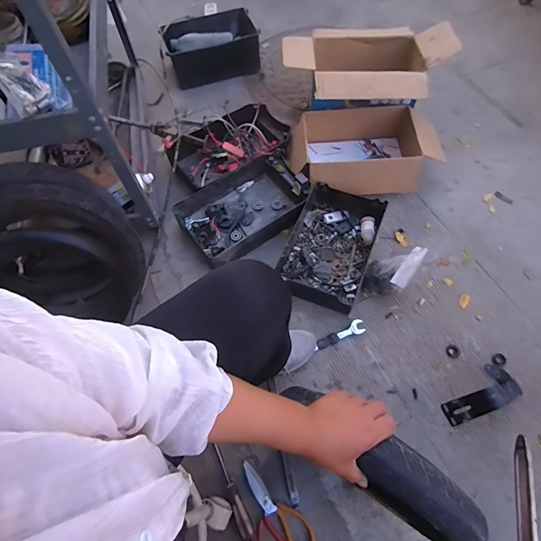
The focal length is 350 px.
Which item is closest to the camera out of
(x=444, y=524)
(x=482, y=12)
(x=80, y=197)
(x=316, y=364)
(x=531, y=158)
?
(x=444, y=524)

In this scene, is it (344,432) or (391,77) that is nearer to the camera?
(344,432)

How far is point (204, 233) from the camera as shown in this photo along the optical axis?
98.4 centimetres

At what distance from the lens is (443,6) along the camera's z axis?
5.411 ft

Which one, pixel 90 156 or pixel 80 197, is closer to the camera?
pixel 80 197

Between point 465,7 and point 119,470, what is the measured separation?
216.2 centimetres

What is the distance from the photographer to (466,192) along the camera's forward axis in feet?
3.527

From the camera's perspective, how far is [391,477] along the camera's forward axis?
42.0 cm

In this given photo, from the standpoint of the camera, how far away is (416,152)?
3.227 ft

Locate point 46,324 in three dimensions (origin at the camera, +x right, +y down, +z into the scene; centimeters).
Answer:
(-14.9, 3.6, 23.5)

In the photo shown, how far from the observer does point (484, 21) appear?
1.569 metres

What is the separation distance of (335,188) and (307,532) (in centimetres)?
83.3

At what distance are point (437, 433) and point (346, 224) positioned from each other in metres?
0.569

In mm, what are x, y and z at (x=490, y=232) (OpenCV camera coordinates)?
(626, -106, 998)

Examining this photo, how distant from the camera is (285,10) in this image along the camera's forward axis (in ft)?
5.291

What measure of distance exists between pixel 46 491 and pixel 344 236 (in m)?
0.894

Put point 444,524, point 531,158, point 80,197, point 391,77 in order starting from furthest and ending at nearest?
point 531,158 → point 391,77 → point 80,197 → point 444,524

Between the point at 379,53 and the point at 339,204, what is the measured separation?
0.542m

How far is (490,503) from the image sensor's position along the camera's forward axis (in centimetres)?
67.1

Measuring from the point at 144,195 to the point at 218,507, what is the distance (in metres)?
0.721

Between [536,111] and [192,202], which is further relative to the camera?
[536,111]

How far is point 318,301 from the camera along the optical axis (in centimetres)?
92.3

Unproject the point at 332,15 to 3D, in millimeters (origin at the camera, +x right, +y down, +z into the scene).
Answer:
(278, -1144, 1626)
